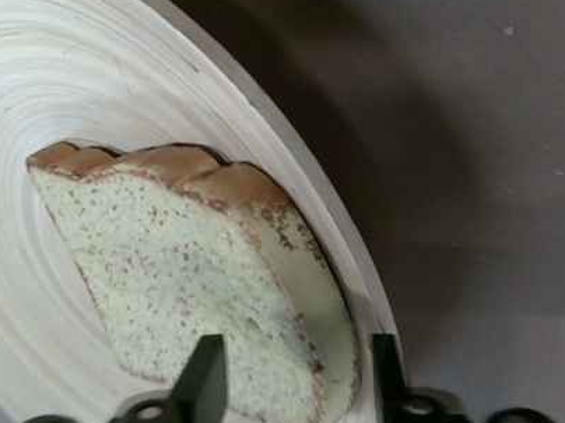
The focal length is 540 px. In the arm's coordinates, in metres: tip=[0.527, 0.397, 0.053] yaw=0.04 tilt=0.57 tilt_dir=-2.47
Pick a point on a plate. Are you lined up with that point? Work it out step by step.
Plate: pixel (23, 43)
Where the gripper would land: (300, 356)
Gap right in the picture ≈ -0.129 m
Gap up in the picture ≈ 0.080 m
Picture right, in the arm's axes = (cos(yaw), sin(yaw)) = (cos(0.04), sin(0.04)) = (0.999, 0.040)
Picture up, in the arm's axes = (-sin(yaw), cos(yaw)) = (-0.040, 0.999)
Move = gap right · picture right + gap up · picture up = -0.129 · (0.999, 0.040) + 0.080 · (-0.040, 0.999) = (-0.132, 0.075) m
Target = tip + move = (0.527, 0.397) + (-0.132, 0.075) = (0.395, 0.472) m
Distance to move = √((-0.132)² + 0.075²) = 0.152 m
Lined up (within 0.02 m)? 0.152 ≥ 0.02, so no
